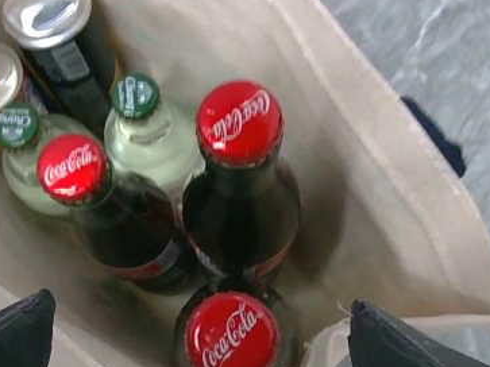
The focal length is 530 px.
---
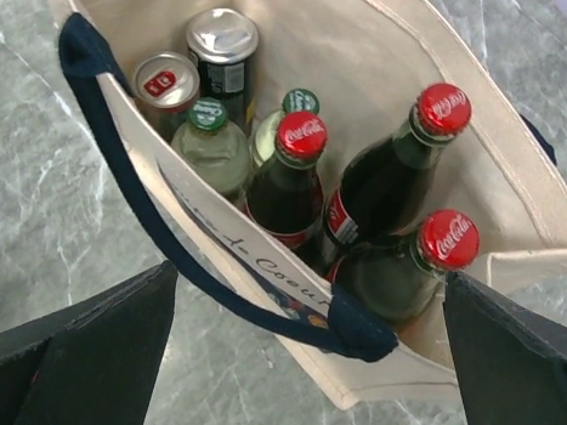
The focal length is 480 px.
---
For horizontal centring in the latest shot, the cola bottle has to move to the left.
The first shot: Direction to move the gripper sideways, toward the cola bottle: left.
